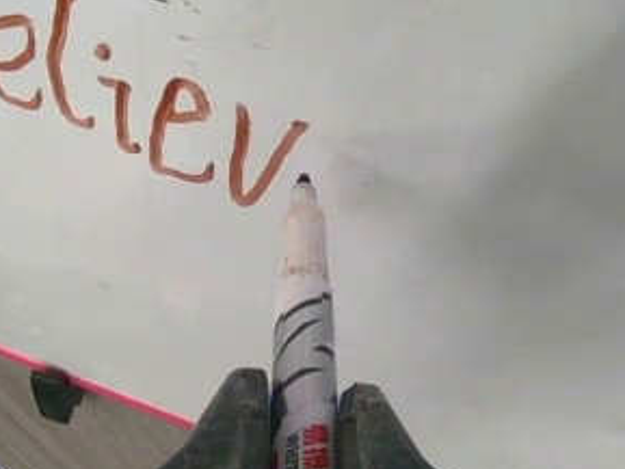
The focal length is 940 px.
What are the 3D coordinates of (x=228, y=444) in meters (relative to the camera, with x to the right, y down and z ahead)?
(-0.010, 0.025, 0.110)

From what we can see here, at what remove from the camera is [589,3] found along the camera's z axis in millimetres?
143

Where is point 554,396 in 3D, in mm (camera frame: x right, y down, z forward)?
(64, 43, 243)

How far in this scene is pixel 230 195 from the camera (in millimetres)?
226

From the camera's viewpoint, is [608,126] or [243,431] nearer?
[243,431]

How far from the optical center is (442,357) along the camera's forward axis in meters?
0.25

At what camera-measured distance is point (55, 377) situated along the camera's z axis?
15.11 inches

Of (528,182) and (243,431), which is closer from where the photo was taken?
(243,431)

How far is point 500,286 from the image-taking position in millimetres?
212

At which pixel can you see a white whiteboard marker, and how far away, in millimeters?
(306,385), 128 millimeters

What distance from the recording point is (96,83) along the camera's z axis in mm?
211

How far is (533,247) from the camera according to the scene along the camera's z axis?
0.645ft

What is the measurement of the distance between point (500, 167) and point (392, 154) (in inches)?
0.88

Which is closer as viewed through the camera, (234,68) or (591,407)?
(234,68)

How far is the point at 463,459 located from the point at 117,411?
0.583 feet

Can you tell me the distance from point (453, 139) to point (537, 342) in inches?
2.73

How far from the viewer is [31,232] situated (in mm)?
283

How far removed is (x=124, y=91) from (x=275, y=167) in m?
0.04
